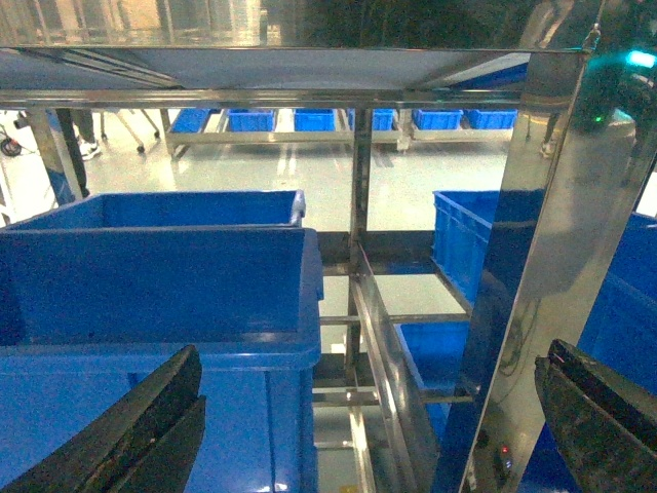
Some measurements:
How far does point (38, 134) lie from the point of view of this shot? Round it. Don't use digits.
ninety centimetres
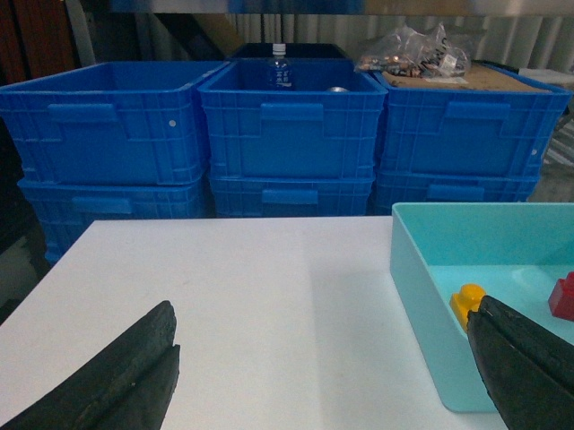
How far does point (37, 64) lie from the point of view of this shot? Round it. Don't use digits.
eighty-four centimetres
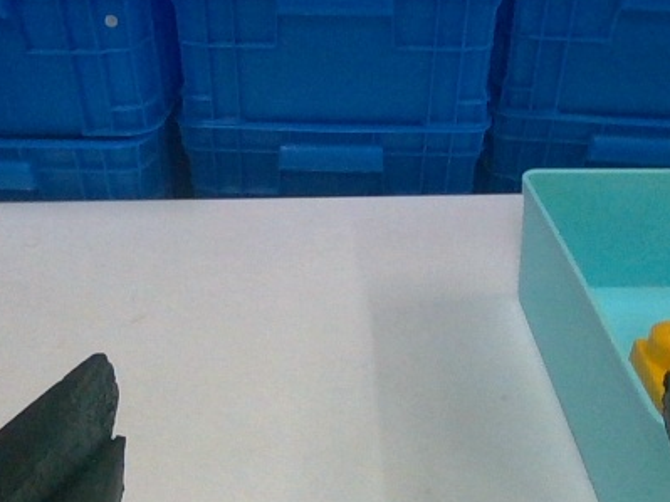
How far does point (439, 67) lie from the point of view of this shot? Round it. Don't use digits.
sixty-three centimetres
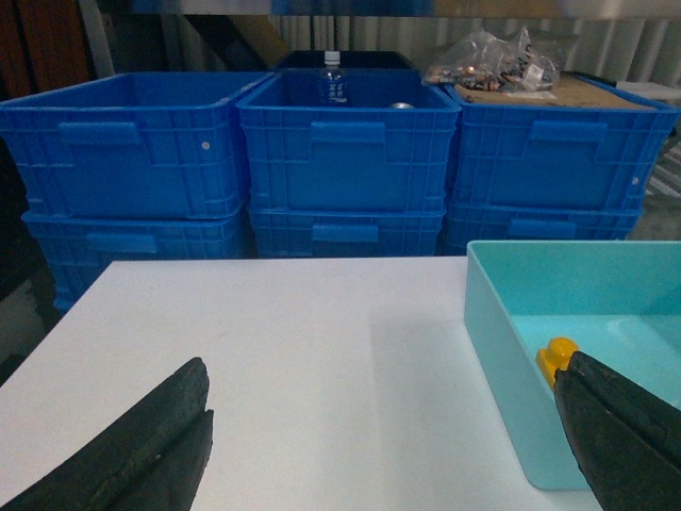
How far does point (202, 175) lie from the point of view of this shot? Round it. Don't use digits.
fifty-nine centimetres
